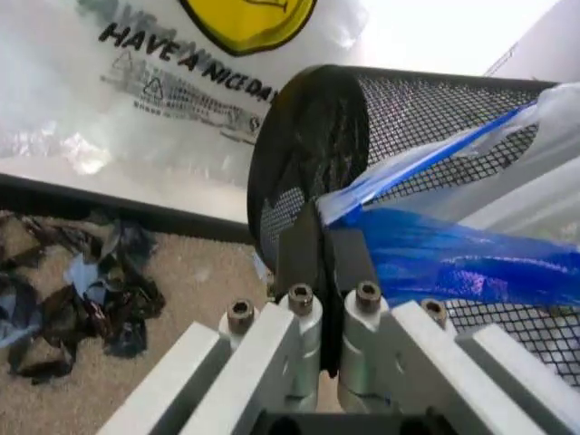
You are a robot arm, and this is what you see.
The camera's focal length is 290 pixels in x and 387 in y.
pixel <101, 313> camera distance (cm): 40.2
Euclidean the blue handle at <435, 258>–pixel <176, 99> (cm): 26.1
pixel <176, 99> depth beyond the blue handle at <435, 258> (cm): 16.9
less depth (pixel <164, 234> vs pixel <108, 17>): pixel <108, 17>
d(pixel <254, 49>, pixel <164, 234>) (cm): 33.1
camera-to-pixel <51, 122> distance (cm): 23.9
pixel <254, 49> camera range (cm): 30.6
distance between pixel <343, 51> and pixel <101, 313> (cm): 41.4
